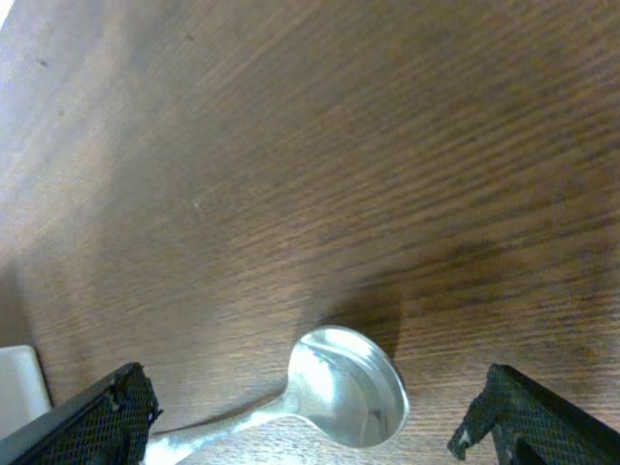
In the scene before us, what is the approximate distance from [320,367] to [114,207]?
0.150m

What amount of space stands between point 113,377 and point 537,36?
120mm

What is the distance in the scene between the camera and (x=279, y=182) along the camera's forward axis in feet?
0.499

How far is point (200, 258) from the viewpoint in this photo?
185 mm

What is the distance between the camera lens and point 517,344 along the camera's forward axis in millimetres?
110

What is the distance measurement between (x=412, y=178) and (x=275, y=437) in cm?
11.9

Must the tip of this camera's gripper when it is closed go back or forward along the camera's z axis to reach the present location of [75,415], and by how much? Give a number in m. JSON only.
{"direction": "back", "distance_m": 0.028}

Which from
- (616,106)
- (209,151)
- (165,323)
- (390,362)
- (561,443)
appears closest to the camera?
(561,443)

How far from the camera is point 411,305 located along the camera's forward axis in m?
0.127

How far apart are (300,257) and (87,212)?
0.157 m

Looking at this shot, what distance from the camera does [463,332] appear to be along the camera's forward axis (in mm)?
118

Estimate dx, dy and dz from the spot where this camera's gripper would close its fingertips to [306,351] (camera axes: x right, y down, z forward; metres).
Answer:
(-0.002, 0.006, 0.046)

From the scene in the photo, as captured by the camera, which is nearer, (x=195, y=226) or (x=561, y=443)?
(x=561, y=443)

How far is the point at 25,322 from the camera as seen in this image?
0.326 meters

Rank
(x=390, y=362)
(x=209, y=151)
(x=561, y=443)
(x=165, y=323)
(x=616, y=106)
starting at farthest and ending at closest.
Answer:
(x=165, y=323)
(x=209, y=151)
(x=390, y=362)
(x=616, y=106)
(x=561, y=443)

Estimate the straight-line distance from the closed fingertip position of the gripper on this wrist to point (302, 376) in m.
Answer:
0.051

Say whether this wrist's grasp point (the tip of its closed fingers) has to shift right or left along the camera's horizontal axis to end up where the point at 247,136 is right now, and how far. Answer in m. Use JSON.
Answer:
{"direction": "left", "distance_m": 0.024}

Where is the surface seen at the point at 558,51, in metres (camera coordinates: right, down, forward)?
(0.058, -0.042, 0.096)

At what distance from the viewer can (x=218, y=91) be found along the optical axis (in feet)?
0.542

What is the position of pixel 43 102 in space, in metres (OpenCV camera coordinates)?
(-0.166, -0.081, 0.260)

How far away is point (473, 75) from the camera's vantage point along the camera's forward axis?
10.8 centimetres

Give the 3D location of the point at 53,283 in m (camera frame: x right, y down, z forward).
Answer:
(-0.173, 0.034, 0.283)

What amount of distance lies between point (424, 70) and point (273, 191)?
67 millimetres

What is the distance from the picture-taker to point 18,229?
309mm

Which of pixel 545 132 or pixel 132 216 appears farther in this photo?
pixel 132 216

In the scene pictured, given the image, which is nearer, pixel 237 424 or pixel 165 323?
pixel 237 424

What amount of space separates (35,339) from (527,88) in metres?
0.358
